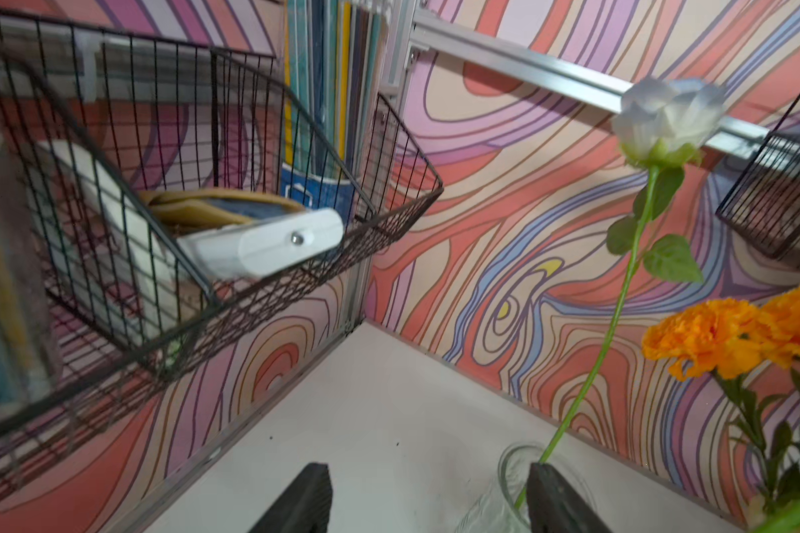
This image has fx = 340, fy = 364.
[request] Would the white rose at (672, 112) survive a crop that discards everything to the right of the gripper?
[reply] no
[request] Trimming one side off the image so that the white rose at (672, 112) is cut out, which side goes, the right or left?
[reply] right
